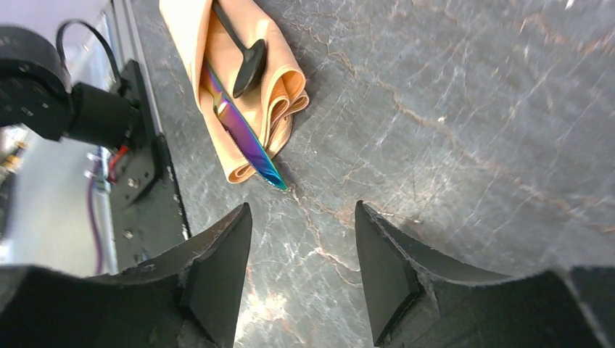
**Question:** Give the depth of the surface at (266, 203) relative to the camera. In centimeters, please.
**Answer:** 23.1

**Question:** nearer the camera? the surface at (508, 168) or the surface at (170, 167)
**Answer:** surface at (508, 168)

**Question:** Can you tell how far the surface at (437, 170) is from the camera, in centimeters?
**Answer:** 16.5

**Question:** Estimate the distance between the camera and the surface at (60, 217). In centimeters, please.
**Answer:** 46.0

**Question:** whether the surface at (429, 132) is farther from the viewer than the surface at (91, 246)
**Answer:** No

